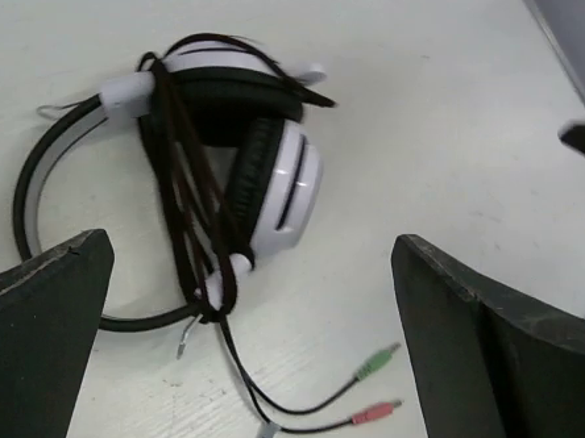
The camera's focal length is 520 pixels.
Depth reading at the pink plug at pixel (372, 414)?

0.397 metres

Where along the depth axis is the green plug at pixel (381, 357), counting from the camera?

0.413 metres

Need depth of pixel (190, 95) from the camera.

0.303 metres

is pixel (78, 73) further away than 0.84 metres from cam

no

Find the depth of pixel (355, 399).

0.397 metres

